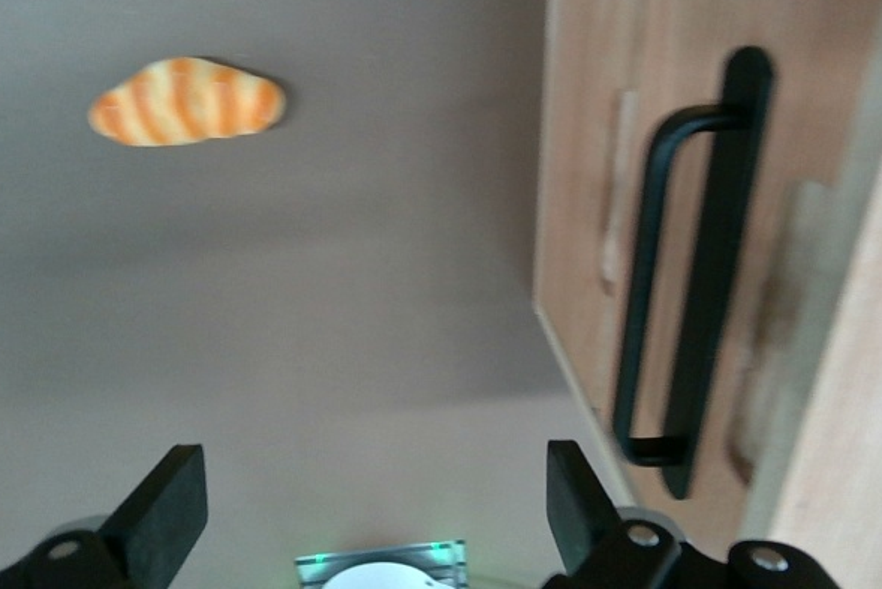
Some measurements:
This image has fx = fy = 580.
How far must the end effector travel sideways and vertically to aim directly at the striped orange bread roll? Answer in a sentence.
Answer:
153 mm left and 107 mm up should do it.
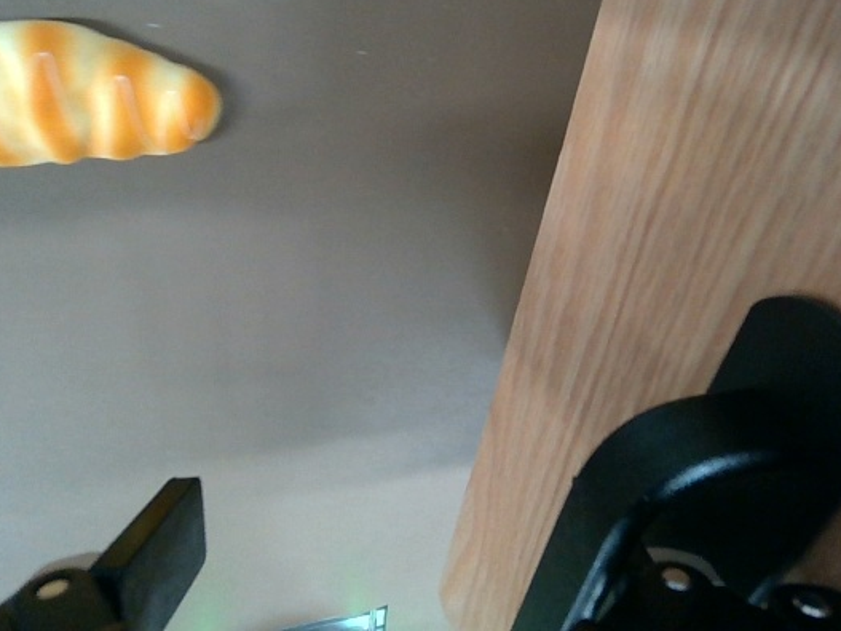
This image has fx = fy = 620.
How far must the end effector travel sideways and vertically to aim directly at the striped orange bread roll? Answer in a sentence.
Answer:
155 mm left and 104 mm up should do it.
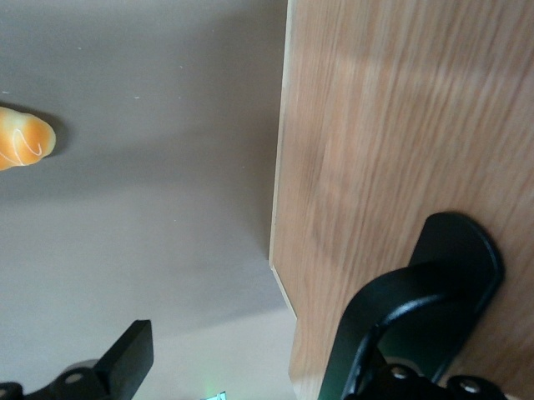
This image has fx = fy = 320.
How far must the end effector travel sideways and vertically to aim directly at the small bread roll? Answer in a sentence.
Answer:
181 mm left and 90 mm up should do it.
